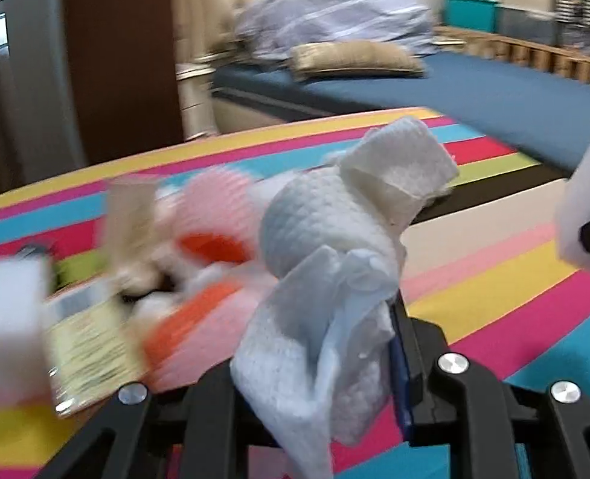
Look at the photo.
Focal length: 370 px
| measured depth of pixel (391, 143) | 113 mm |
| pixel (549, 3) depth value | 2138 mm |
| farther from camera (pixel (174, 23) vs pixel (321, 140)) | pixel (174, 23) |
